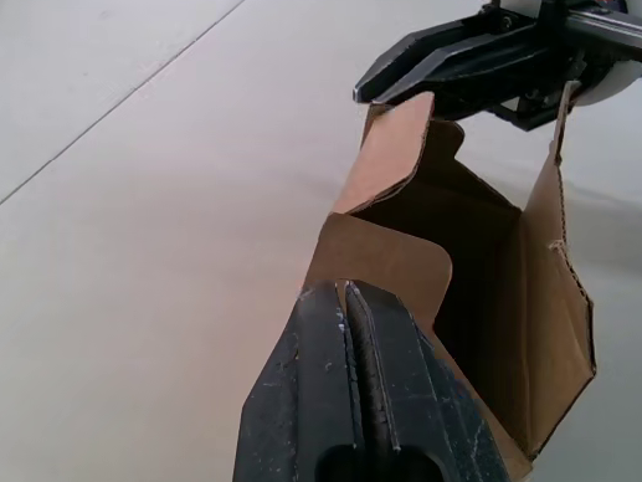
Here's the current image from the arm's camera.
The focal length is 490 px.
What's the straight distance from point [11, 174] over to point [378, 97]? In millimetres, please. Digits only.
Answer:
204
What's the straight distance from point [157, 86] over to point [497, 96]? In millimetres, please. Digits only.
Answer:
250
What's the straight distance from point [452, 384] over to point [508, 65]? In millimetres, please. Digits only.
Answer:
141
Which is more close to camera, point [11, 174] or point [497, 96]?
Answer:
point [497, 96]
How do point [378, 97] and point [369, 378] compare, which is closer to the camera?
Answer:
point [369, 378]
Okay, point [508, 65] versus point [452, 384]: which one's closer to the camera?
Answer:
point [452, 384]
